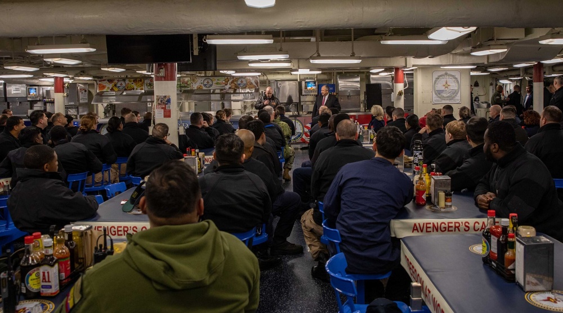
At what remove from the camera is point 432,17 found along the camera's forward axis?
6.39 meters

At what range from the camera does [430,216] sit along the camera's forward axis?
11.5ft

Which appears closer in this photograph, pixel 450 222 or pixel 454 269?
pixel 454 269

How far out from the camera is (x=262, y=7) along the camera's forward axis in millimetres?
6160

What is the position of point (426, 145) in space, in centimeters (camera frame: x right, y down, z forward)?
(191, -15, 632)

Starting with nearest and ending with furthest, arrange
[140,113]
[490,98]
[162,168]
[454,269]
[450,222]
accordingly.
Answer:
[162,168]
[454,269]
[450,222]
[140,113]
[490,98]

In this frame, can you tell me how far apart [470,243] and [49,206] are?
2.86 meters

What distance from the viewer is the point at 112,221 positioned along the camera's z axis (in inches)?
136

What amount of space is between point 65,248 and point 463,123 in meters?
4.10

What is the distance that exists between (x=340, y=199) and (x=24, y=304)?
2066 mm

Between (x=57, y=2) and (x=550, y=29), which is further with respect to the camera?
(x=550, y=29)

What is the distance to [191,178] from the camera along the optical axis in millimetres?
1700

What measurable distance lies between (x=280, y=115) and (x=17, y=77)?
13359 mm

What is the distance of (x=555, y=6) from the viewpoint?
20.9 ft

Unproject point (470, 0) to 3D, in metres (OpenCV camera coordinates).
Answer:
(2.49, -2.04, 6.32)

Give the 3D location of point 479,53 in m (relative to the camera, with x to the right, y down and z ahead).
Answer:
(4.19, -2.16, 10.14)

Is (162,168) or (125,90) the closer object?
(162,168)

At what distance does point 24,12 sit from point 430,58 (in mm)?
12506

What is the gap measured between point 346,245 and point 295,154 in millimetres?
10524

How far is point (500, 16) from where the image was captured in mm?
6363

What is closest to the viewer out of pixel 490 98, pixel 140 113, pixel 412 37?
pixel 412 37

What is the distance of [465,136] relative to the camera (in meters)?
5.06

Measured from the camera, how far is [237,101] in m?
18.0
